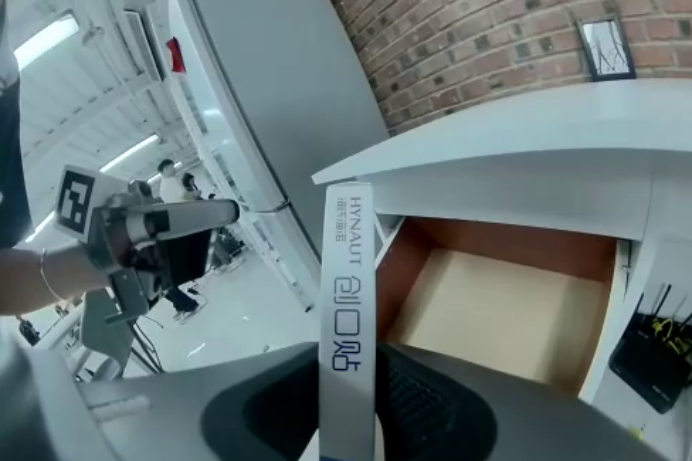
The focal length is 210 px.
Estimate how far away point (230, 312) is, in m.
1.664
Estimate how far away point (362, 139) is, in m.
0.743
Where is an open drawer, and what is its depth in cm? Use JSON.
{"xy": [509, 308], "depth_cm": 24.0}
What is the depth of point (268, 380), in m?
0.061
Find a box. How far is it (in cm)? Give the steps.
Pixel: (346, 339)
Endpoints: (319, 343), (375, 343)
Apparent size = 375 − 319 = 56 px
Actual size ≈ 2.4 cm
Distance = focal length × actual size / apparent size = 210 × 2.4 / 56 = 9.0 cm
